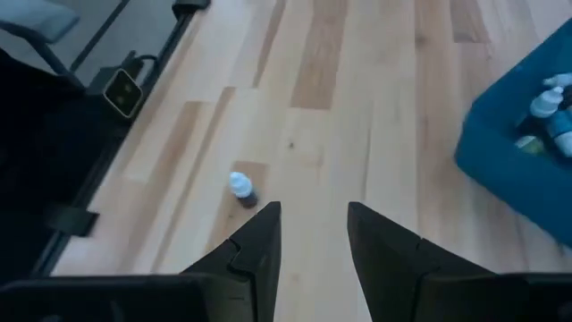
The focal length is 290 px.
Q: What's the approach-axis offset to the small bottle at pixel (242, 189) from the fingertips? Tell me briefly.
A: 12.6 centimetres ahead.
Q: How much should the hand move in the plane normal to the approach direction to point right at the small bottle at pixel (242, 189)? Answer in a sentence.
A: You'd move 4.8 centimetres left and 5.1 centimetres down.
